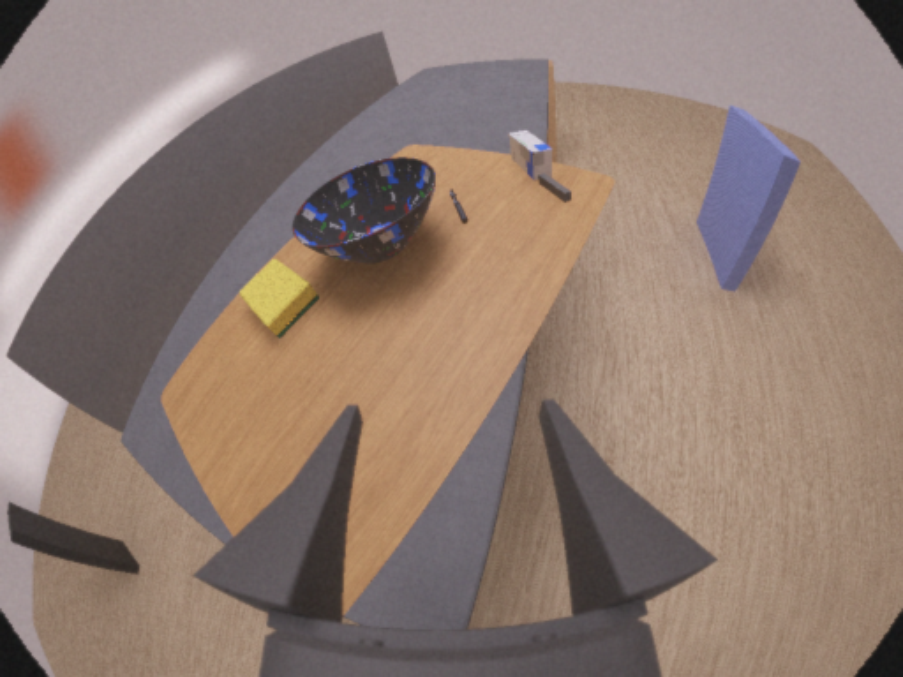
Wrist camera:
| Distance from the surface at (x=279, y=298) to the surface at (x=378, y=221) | 0.17 m |
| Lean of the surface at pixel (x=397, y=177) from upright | 30 deg |
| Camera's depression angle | 55 deg |
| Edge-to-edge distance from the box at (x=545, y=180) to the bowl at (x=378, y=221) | 0.15 m |
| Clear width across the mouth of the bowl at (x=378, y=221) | 0.17 m |
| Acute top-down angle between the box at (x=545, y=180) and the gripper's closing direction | 67 deg |
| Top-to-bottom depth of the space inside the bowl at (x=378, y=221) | 0.07 m |
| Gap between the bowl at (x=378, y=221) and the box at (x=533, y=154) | 0.14 m |
